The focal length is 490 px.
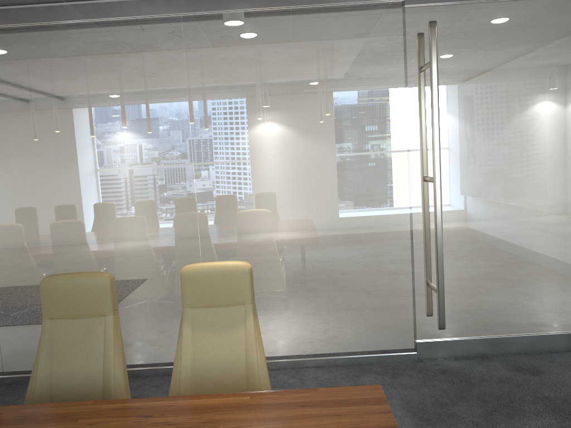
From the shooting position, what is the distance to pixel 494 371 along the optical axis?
14.5 feet

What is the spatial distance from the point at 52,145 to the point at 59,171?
248 mm

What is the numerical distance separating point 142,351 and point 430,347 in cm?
276

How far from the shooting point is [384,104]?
4.50 m

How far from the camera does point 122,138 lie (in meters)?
4.54

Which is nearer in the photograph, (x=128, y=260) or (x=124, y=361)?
(x=124, y=361)

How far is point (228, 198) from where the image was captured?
4596 mm

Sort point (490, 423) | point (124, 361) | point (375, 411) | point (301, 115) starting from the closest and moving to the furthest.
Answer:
point (375, 411) < point (124, 361) < point (490, 423) < point (301, 115)

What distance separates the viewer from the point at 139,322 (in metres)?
4.72

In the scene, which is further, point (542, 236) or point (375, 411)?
point (542, 236)

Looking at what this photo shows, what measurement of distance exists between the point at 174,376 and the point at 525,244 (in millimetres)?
3477

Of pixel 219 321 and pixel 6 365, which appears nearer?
pixel 219 321

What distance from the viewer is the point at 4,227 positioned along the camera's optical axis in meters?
4.63

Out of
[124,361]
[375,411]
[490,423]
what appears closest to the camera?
[375,411]

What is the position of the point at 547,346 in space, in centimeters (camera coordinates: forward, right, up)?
(474, 251, -127)

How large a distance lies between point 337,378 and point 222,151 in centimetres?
232

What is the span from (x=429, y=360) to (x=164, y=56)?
3771 mm

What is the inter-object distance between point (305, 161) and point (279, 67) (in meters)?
0.88

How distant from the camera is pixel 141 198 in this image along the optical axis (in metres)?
4.60

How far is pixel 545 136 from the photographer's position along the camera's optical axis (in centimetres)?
456

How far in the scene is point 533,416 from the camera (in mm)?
3655

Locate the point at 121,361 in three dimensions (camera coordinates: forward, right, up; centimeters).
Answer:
(286, -95, -86)

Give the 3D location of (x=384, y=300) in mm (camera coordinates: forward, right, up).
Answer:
(4692, 939, -823)
